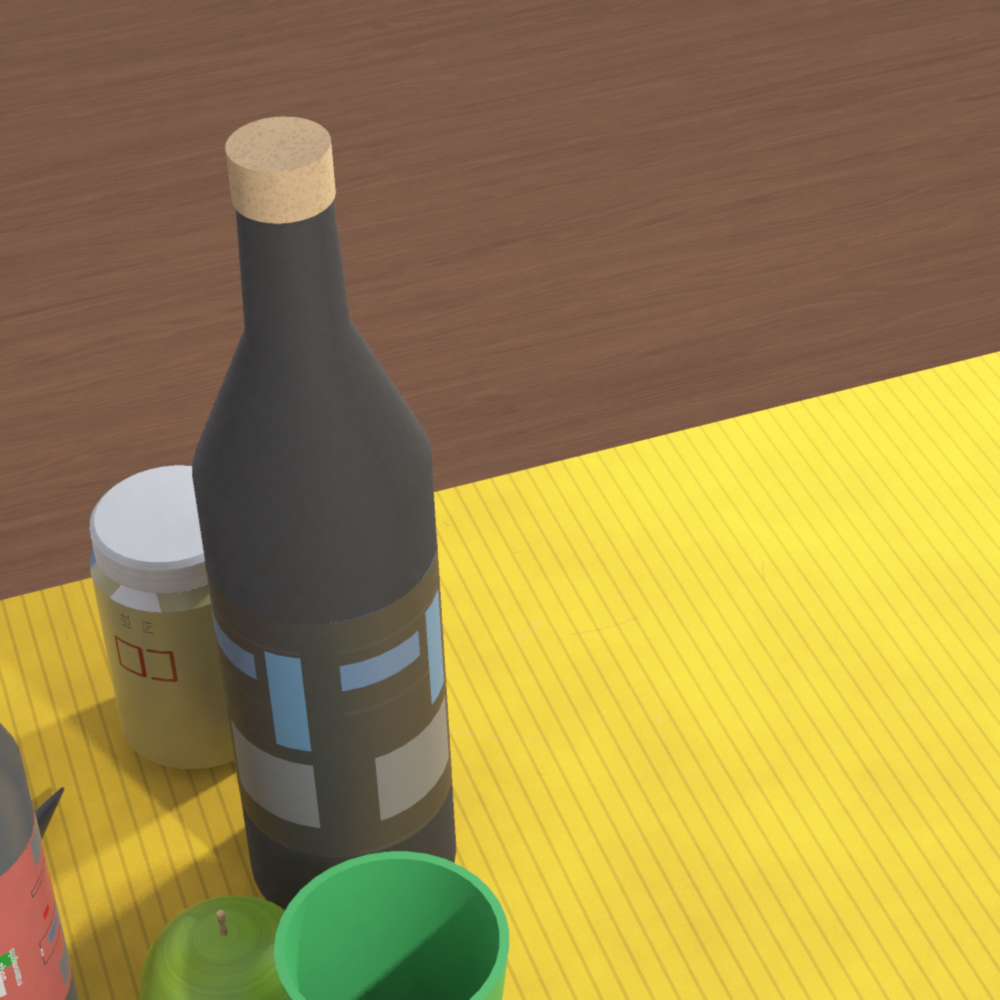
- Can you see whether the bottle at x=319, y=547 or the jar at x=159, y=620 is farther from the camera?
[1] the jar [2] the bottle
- [1] the jar
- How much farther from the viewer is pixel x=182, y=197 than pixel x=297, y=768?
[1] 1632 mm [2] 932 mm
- [1] 1632 mm
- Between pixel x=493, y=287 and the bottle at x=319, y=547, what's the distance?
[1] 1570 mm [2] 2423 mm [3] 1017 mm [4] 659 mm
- [1] 1570 mm
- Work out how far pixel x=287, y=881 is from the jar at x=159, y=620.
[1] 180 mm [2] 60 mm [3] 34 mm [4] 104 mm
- [4] 104 mm
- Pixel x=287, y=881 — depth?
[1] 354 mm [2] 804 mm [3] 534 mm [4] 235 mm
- [2] 804 mm
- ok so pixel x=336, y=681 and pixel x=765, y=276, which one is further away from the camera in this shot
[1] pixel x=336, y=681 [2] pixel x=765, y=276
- [2] pixel x=765, y=276
